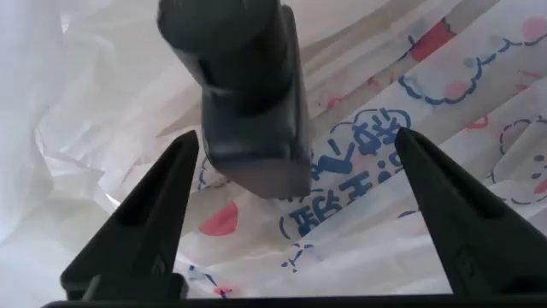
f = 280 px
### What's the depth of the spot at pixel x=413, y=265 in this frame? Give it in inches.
The camera is 4.9 in from the spot at pixel x=413, y=265.

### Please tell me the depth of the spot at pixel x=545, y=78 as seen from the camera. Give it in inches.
It's about 7.0 in away.

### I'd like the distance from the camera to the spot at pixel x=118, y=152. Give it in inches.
About 6.7 in.

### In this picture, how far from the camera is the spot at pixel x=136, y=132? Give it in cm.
Close to 17.6 cm.

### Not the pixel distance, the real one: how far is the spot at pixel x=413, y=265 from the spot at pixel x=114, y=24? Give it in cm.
Around 17.7 cm.

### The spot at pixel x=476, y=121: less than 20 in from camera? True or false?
true

